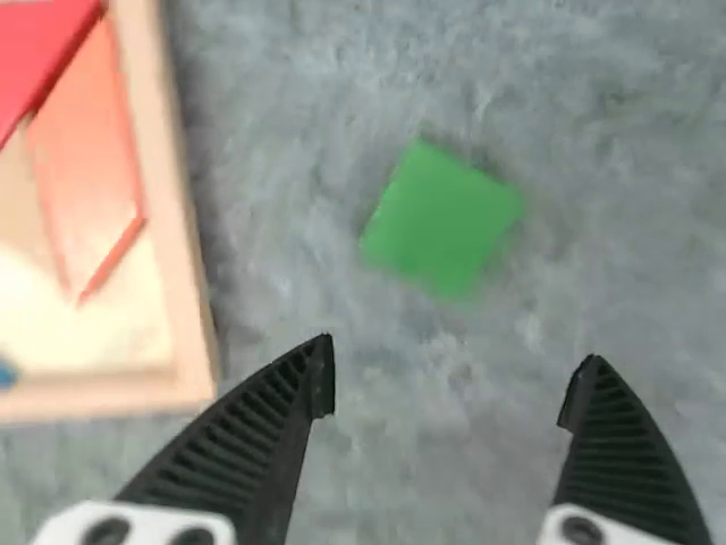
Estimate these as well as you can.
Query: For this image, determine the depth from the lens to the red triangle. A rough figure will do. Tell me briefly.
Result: 13 cm, roughly.
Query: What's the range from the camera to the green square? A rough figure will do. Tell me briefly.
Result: Close to 14 cm.
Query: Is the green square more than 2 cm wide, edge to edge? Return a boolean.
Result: true
